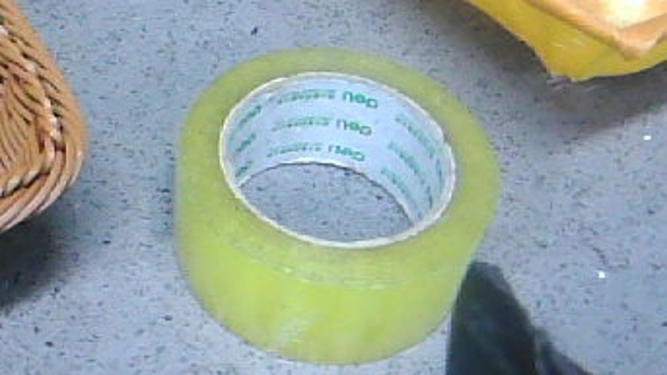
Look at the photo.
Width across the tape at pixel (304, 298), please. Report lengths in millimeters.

101 mm

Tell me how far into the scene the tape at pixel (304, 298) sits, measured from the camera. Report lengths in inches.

11.8 in

